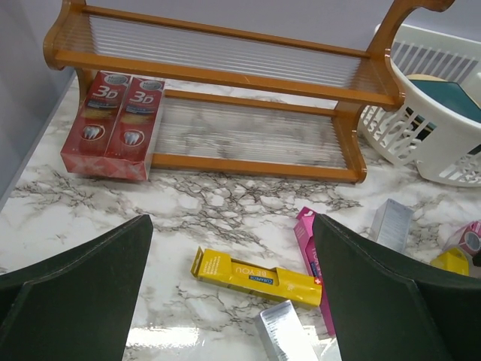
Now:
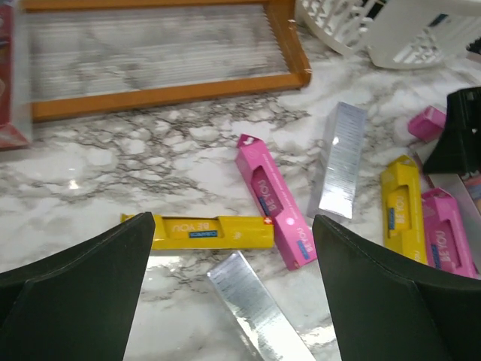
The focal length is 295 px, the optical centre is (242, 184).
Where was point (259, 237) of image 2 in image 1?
[308, 294]
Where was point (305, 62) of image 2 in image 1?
[362, 163]
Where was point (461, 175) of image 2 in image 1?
out of view
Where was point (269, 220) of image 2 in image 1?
[319, 281]
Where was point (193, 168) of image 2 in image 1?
[258, 227]
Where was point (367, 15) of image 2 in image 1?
[416, 137]
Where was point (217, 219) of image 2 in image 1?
[274, 270]
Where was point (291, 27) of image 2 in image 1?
[353, 135]
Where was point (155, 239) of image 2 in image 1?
[219, 273]
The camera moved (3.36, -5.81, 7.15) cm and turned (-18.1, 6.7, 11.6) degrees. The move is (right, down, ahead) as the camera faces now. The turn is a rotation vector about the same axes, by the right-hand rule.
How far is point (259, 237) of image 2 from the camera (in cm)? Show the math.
In image 1: (308, 294)
Lens distortion: small
With the camera's turn undone = (308, 294) rotated by (18.1, -6.7, -11.6) degrees = (280, 185)
Parallax in y = 185 - 237 = -52 px
Pixels from centre = 185 - 184 = 1 px
Depth = (focal length * move down - pixels from centre * move ahead) / parallax = (295 * (-5.81) - 1 * 7.15) / (-52) = (-1713.95 - 7.15) / (-52) = -1721.1 / (-52) = 33.1 cm
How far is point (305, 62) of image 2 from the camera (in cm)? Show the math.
In image 1: (362, 163)
Lens distortion: small
With the camera's turn undone = (362, 163) rotated by (18.1, -6.7, -11.6) degrees = (315, 45)
Parallax in y = 45 - 62 = -17 px
Pixels from centre = 45 - 184 = -139 px
Depth = (focal length * move down - pixels from centre * move ahead) / parallax = (295 * (-5.81) - (-139) * 7.15) / (-17) = (-1713.95 - (-993.85)) / (-17) = -720.1 / (-17) = 42.4 cm
